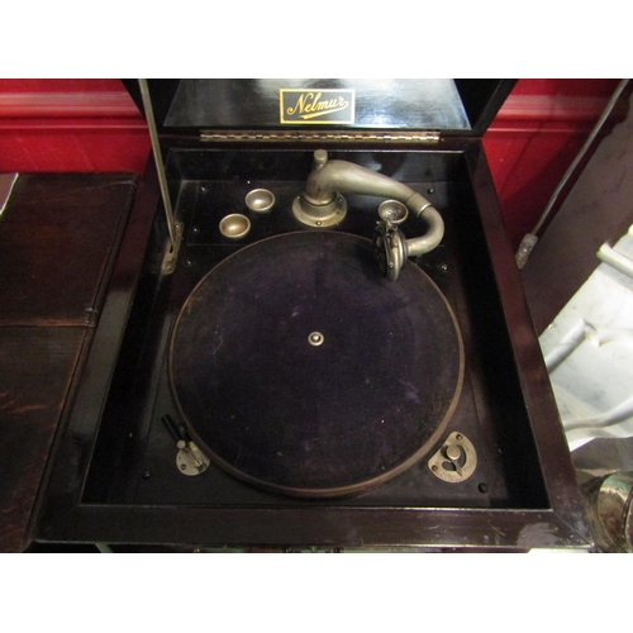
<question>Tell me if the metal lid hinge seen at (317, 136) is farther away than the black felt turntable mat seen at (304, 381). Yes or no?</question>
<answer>Yes</answer>
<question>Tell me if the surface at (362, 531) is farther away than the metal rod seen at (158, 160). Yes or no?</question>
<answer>No</answer>
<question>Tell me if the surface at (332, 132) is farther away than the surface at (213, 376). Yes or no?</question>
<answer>Yes</answer>
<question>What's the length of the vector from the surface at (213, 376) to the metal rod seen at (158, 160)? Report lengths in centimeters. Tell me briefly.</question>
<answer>25.5 centimeters</answer>
